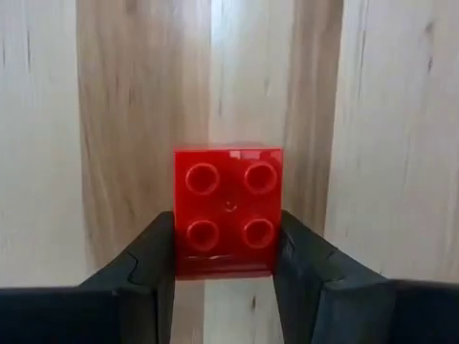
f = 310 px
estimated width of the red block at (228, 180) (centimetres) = 3.1
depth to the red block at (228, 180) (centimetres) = 8.9
